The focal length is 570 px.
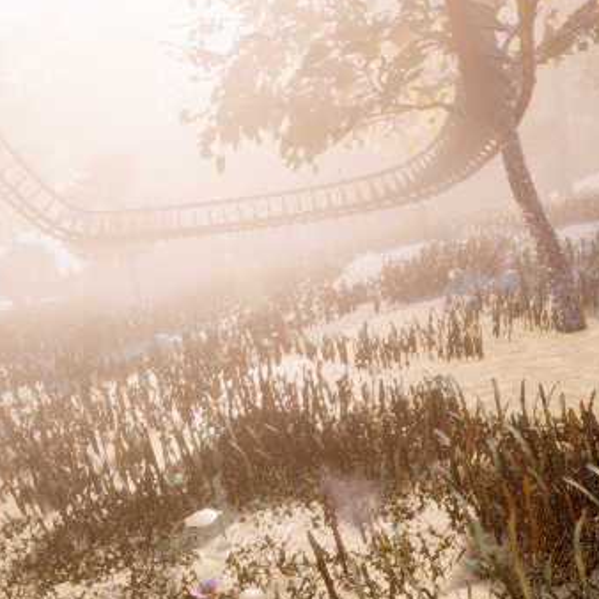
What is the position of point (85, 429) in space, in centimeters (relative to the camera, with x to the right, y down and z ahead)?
(-580, 360, 1499)

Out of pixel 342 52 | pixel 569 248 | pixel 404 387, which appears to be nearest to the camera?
pixel 342 52

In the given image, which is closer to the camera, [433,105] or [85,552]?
[85,552]

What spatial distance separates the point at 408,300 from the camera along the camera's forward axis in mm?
24081

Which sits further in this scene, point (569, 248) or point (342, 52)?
point (569, 248)

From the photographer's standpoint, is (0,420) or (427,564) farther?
(0,420)

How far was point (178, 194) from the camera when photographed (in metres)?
75.9

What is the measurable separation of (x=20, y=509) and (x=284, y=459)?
5.72 meters

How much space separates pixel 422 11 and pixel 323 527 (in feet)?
34.8

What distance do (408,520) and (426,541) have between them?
95 cm

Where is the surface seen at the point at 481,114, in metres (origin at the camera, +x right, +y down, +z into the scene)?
(5.52, -5.45, 18.32)

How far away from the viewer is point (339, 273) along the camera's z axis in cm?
3730

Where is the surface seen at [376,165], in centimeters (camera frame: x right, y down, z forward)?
(1000, -1667, 7717)

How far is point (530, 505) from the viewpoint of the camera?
22.4 feet

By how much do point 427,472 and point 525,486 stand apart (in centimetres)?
330

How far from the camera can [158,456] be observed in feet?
43.6

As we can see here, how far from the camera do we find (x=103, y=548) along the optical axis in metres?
9.43

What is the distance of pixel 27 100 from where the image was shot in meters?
62.3

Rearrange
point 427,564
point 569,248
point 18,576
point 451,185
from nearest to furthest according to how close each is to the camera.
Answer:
point 427,564
point 18,576
point 569,248
point 451,185

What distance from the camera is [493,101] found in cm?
1650

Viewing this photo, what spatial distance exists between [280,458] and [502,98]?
11571mm

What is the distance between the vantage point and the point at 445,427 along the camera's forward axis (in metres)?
10.9

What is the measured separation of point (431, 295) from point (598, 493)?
17.5 m
